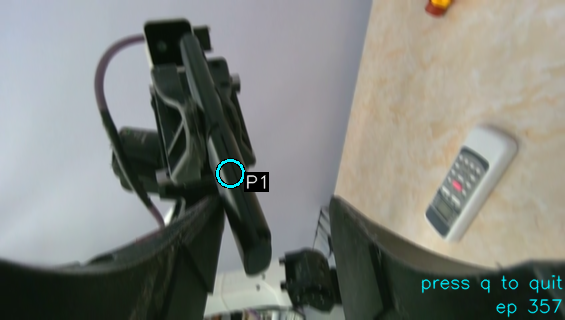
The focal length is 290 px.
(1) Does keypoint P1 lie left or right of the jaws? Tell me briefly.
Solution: Measured against the claw, keypoint P1 lies left.
